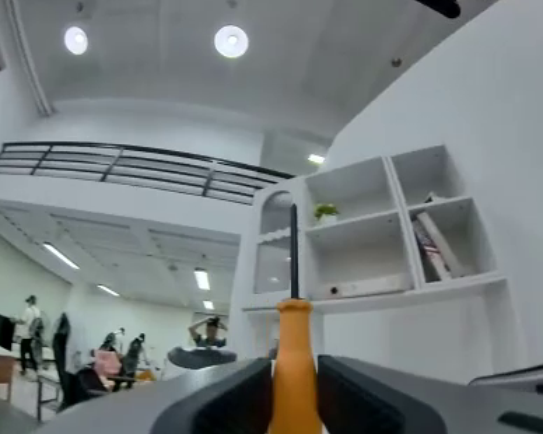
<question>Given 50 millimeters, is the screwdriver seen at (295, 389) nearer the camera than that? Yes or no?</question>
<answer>no</answer>
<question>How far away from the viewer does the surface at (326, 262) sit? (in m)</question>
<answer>1.002 meters</answer>
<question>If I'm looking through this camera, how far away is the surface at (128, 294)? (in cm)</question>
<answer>507.8 centimeters</answer>
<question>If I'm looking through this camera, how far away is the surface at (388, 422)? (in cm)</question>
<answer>4.4 centimeters</answer>
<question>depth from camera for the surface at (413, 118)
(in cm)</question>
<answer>135.6 centimeters</answer>
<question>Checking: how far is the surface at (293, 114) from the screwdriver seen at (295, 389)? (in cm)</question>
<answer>475.2 centimeters</answer>
